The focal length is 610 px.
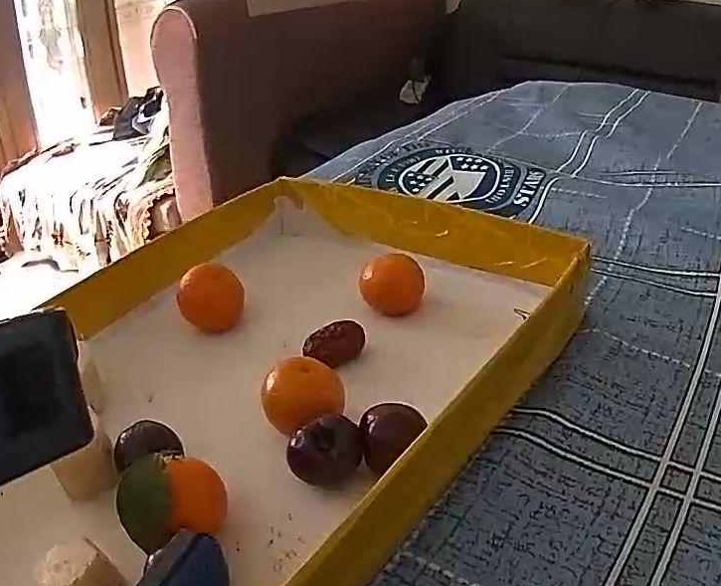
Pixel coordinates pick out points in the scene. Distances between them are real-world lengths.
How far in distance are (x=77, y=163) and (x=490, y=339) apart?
2.280 meters

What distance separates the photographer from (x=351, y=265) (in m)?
0.379

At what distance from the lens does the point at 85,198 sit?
1897 millimetres

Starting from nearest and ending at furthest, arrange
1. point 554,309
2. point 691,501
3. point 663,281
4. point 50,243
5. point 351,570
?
point 351,570, point 691,501, point 554,309, point 663,281, point 50,243

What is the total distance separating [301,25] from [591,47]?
0.743 metres

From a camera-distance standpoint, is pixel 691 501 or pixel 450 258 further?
pixel 450 258

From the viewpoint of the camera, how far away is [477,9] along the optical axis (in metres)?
1.624

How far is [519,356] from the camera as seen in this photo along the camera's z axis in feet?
0.793

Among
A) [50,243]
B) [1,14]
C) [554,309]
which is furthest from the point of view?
[1,14]

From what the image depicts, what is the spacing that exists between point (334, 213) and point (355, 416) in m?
0.180

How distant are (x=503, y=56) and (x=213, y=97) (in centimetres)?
78.9

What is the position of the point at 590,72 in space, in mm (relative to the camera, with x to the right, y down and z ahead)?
(575, -595, 1453)

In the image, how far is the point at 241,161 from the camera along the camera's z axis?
1493mm

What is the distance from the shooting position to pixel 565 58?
1.481 metres

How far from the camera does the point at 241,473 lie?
242 millimetres

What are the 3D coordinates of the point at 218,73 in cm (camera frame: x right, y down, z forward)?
(-34.4, -51.1, 134.0)

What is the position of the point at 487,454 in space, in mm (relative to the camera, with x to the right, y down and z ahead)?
(50, 65, 236)

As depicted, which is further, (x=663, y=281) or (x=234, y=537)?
(x=663, y=281)

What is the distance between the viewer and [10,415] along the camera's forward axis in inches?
2.78

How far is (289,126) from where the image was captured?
5.104ft

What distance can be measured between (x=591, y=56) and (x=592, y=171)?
115.6cm

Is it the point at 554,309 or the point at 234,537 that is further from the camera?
the point at 554,309

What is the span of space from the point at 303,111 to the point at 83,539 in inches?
58.14
